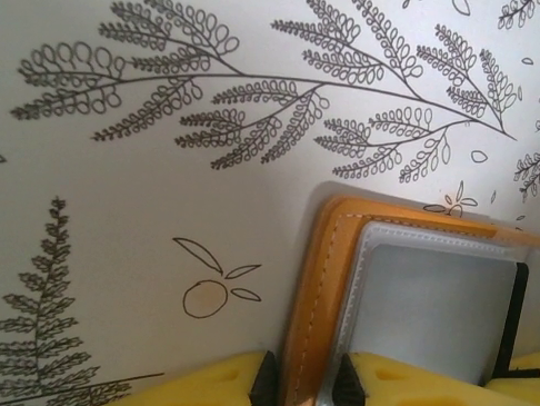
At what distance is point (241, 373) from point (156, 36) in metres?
0.058

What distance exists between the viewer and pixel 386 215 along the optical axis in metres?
0.092

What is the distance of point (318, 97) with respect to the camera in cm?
8.2

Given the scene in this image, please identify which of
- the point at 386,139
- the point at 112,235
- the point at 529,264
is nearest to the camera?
the point at 112,235

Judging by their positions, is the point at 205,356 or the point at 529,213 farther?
the point at 529,213

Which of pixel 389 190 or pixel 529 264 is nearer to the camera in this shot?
pixel 389 190

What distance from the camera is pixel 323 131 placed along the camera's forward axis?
84 mm

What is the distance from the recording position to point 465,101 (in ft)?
0.326

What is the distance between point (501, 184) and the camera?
114 millimetres

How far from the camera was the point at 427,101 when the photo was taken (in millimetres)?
94

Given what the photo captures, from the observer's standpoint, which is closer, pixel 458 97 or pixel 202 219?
pixel 202 219

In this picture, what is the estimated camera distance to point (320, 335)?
0.294ft

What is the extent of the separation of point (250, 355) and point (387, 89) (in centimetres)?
6.1

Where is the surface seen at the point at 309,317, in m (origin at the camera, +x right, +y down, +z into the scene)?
(0.008, 0.024, 0.089)

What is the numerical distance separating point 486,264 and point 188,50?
3.57 inches

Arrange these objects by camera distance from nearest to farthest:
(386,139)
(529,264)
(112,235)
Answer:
(112,235), (386,139), (529,264)

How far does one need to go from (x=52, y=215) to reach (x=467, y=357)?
10.6 centimetres

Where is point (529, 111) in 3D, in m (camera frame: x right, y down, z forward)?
(0.070, -0.025, 0.112)

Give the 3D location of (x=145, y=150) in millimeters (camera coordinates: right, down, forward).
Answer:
(-20, -8, 70)

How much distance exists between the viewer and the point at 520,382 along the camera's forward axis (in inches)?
4.20

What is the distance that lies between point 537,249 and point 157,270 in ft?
0.360

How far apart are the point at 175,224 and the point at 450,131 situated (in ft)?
0.220

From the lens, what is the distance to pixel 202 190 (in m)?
0.076
